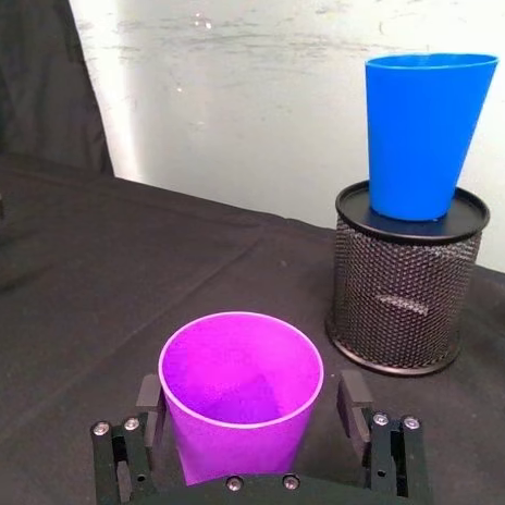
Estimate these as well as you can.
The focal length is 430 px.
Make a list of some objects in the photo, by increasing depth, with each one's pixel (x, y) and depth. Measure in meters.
blue plastic cup: [423, 110], 0.207 m
black mesh container: [401, 286], 0.237 m

